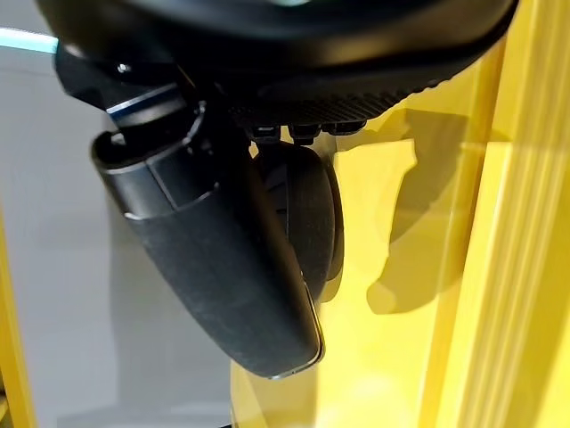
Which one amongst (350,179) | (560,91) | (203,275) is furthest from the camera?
(350,179)

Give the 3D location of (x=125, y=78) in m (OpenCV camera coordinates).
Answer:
(-0.029, -0.027, 0.050)

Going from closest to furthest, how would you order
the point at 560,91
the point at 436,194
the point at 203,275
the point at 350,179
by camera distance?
the point at 203,275 → the point at 560,91 → the point at 436,194 → the point at 350,179

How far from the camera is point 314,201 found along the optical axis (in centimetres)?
16.8

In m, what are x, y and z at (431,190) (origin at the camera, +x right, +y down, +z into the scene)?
(0.075, -0.016, 0.136)

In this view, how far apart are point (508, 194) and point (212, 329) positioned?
0.121 m

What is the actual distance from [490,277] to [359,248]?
0.258 feet

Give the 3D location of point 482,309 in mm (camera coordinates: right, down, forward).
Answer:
(84, 37, 114)

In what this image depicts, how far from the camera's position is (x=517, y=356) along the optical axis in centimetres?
11.0

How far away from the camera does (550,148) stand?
98 mm

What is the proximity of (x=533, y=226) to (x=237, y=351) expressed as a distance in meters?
0.118

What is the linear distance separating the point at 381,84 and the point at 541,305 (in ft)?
0.381

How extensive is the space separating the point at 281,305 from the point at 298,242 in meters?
0.094

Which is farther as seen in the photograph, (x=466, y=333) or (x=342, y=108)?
(x=466, y=333)

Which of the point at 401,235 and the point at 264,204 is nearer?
the point at 264,204

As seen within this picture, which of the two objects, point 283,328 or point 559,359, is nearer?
point 283,328

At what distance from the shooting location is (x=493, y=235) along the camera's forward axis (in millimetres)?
110

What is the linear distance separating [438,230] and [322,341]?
0.084 m

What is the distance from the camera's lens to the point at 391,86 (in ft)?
0.188

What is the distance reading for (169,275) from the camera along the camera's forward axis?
2.46 inches

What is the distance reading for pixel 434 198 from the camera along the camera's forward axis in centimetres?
13.5

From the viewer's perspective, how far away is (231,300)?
66 millimetres

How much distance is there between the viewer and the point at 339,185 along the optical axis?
198 millimetres
